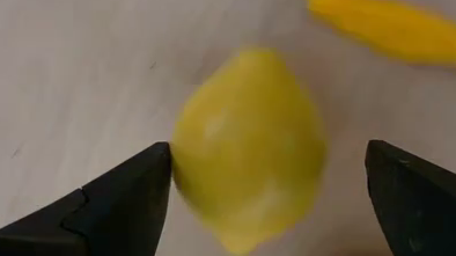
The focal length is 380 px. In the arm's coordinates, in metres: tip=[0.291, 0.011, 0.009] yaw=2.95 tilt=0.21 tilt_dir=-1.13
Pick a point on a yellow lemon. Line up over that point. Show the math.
Yellow lemon: at (248, 145)
Where the gripper would land: (259, 158)
Offset right in the image ≈ -0.003 m
Offset up in the image ≈ 0.008 m
Image right, in the arm's axes = (cos(yaw), sin(yaw)) = (cos(2.95), sin(2.95)) = (-0.982, 0.190)
Image up, in the arm's axes = (-sin(yaw), cos(yaw)) = (-0.190, -0.982)
Move = offset right × image right + offset up × image up = -0.003 × (-0.982, 0.190) + 0.008 × (-0.190, -0.982) = (0.001, -0.008) m
Goal = tip + move = (0.291, 0.011) + (0.001, -0.008) = (0.292, 0.003) m
Distance to move = √(0.001² + (-0.008)²) = 0.008 m
Lined up to begin with (within 0.02 m)? 0.008 < 0.02, so yes
